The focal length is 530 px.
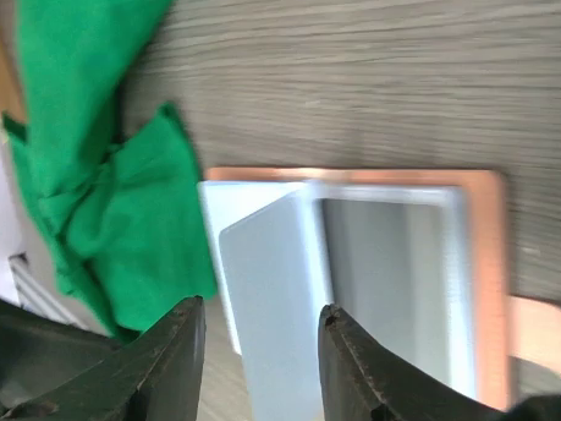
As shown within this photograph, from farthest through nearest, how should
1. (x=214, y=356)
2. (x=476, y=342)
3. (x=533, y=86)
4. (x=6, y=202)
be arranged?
(x=6, y=202) > (x=214, y=356) > (x=476, y=342) > (x=533, y=86)

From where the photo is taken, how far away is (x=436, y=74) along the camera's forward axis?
6.66 inches

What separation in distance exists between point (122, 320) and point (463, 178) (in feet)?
0.868

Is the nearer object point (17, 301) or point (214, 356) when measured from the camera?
point (214, 356)

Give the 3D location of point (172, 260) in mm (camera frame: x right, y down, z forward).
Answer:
(-62, 29, 301)

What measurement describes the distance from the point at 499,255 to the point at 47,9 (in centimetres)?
25.0

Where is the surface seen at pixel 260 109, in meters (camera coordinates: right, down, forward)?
(-0.009, -0.044, 0.237)

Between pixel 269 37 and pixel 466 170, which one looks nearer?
pixel 466 170

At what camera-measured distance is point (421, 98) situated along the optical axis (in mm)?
175

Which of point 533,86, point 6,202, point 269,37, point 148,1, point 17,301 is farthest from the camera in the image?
point 17,301

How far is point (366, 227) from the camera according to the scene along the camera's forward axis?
0.200 metres

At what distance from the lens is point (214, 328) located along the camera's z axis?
0.327m

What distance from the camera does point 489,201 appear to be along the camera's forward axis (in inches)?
6.46

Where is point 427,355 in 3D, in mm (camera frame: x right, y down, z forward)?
(55, 54, 194)

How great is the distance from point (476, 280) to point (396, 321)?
39 mm

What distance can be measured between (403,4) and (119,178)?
0.753ft

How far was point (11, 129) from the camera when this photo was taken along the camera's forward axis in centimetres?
42.8

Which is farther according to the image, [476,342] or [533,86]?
[476,342]

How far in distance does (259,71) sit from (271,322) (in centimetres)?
10.8

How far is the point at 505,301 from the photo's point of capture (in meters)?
0.169

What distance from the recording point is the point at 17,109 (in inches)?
18.79

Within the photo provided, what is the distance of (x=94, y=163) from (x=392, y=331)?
0.223 m

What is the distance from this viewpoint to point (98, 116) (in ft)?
1.021
